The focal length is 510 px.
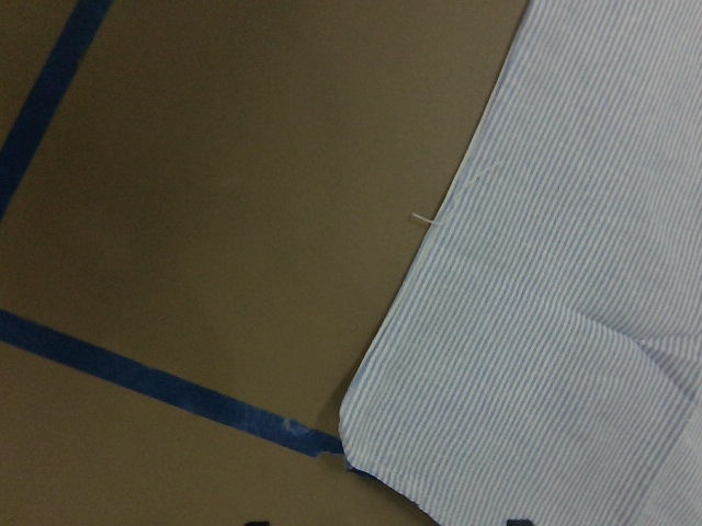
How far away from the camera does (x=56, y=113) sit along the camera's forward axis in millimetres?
174

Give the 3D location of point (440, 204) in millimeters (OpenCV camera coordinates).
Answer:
(35, -24, 199)

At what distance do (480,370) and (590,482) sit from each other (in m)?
0.07

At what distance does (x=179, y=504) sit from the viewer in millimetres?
183

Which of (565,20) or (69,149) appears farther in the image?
(565,20)

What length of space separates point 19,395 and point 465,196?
0.17m

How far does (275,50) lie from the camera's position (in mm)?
187

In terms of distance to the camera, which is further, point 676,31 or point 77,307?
point 676,31

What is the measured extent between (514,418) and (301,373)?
0.09 metres

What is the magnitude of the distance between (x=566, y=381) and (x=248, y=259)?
13.4cm

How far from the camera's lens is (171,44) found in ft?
0.59

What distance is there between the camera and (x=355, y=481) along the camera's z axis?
0.20m

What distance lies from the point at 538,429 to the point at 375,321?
0.08m

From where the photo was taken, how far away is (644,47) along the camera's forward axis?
0.21 m

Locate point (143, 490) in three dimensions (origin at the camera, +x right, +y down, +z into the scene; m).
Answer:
(-0.074, 0.079, 0.180)

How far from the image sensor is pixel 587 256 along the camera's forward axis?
8.09 inches

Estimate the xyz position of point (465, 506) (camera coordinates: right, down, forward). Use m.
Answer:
(0.044, 0.093, 0.197)

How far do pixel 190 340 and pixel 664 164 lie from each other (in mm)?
202

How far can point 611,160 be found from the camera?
8.15 inches

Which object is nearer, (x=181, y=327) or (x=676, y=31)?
(x=181, y=327)

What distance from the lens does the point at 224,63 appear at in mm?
184
